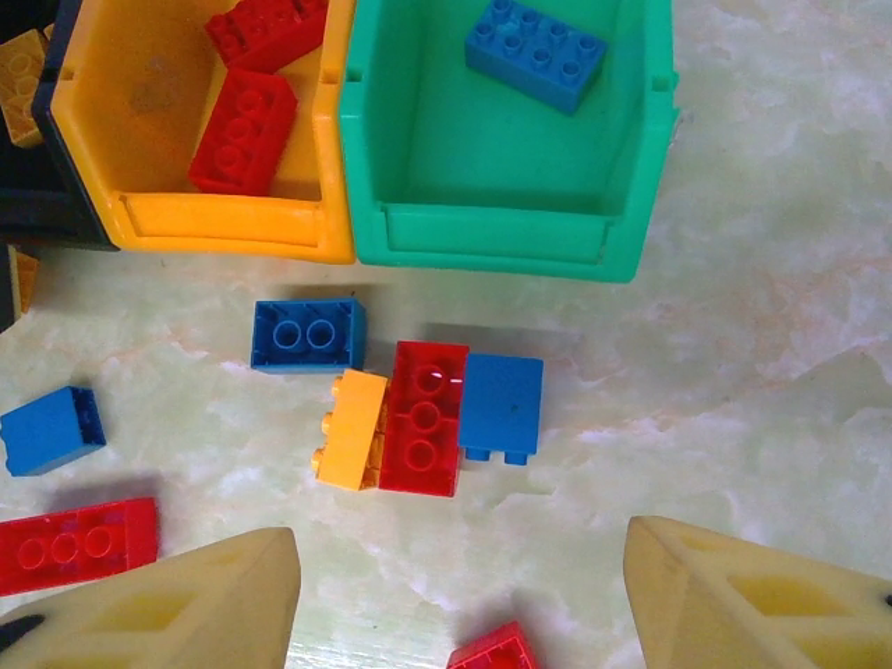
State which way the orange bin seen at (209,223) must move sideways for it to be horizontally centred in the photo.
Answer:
right
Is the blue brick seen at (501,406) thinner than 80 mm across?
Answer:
yes
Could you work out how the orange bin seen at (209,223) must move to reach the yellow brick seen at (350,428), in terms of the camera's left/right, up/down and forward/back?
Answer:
right by 68 mm, down by 89 mm, back by 20 mm
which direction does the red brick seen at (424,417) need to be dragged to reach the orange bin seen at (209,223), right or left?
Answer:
left
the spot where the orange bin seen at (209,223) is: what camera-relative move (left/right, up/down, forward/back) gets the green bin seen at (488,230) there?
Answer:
left by 125 mm, up by 7 mm, forward by 19 mm
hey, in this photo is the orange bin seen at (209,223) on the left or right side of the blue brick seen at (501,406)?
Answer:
left
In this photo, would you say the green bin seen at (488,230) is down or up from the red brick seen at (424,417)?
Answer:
up
